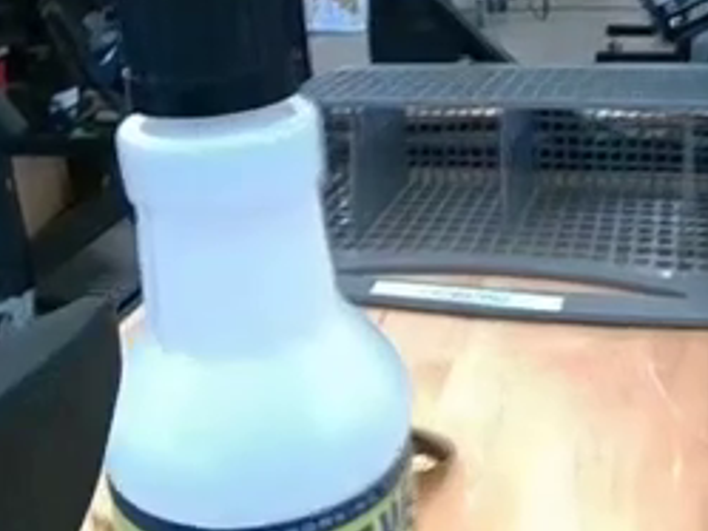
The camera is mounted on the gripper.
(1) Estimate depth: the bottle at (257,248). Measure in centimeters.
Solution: That's 16.6 cm.
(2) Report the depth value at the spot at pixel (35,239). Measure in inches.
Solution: Roughly 77.6 in.
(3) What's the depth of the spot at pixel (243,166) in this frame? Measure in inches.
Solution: 6.2 in from the camera.
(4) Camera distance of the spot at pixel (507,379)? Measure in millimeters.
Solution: I'd estimate 421 mm.
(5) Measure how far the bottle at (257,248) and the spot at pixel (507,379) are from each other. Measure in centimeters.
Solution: Estimated: 27.5 cm.
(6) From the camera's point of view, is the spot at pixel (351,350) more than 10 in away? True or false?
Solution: false
